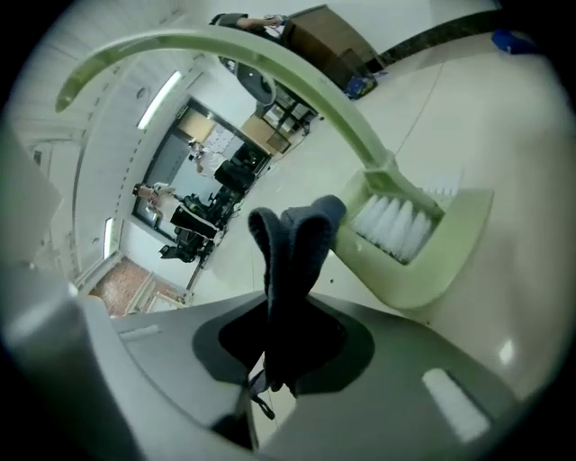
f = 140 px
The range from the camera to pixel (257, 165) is 3.09 meters.
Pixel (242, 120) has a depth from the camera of 2.35 meters.
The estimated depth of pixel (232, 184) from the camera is 2.47 meters.
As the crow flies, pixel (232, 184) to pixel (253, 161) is 0.95 meters.
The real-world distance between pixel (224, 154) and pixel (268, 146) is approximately 1.07 meters.
